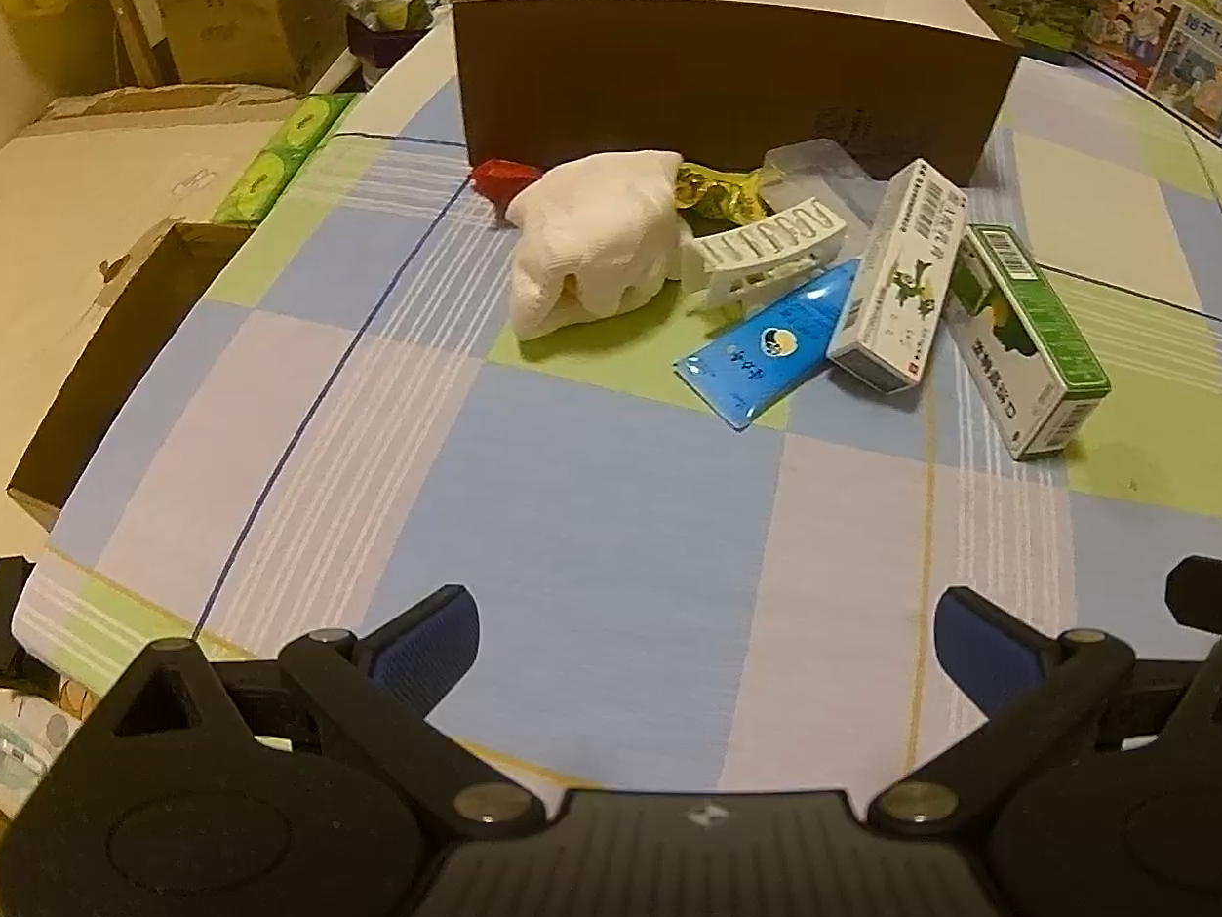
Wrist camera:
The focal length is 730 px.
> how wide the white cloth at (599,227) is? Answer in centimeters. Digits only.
7.9
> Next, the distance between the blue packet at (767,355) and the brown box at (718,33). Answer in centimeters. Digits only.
18.5
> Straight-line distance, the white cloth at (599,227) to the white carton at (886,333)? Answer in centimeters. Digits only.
13.9
